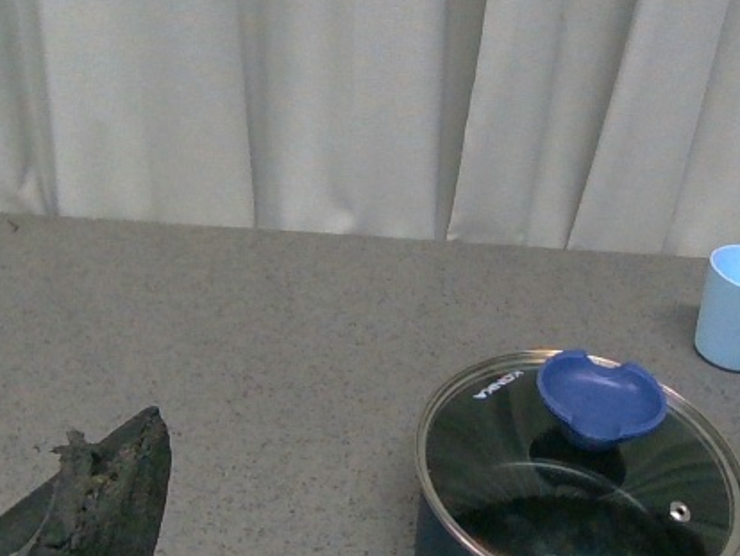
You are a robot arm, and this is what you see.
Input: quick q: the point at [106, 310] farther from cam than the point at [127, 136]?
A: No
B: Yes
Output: A
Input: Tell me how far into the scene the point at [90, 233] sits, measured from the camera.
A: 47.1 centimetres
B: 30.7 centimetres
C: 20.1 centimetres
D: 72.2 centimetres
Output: D
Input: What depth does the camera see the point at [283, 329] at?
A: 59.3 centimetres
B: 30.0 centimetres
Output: A
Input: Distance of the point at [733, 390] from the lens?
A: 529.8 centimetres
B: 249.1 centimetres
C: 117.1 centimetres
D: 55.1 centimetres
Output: D
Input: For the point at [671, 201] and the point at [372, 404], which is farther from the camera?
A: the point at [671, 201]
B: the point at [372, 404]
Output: A
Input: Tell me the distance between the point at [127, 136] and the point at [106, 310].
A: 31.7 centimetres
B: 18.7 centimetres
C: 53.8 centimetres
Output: B
